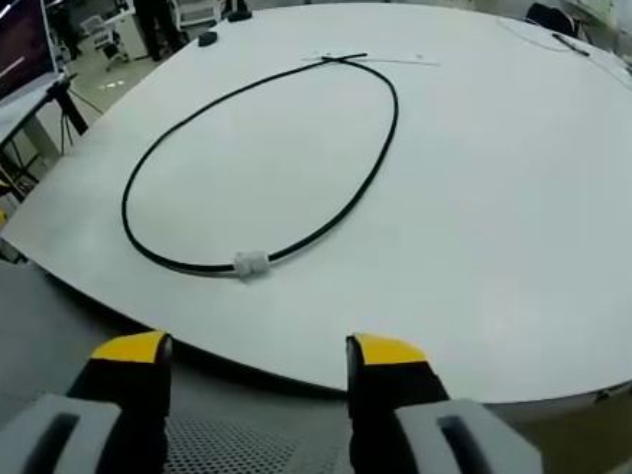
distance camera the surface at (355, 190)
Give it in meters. Roughly 0.323 meters from the viewpoint.
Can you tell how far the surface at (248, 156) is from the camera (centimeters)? Somewhere near 37.7 centimeters.
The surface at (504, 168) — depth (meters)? Roughly 0.321 meters from the viewpoint.
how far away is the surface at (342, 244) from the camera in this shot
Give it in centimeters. Approximately 28.5 centimeters.
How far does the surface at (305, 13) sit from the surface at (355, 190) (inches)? About 32.3 inches, straight-line.
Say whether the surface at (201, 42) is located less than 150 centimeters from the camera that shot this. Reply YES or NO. YES.
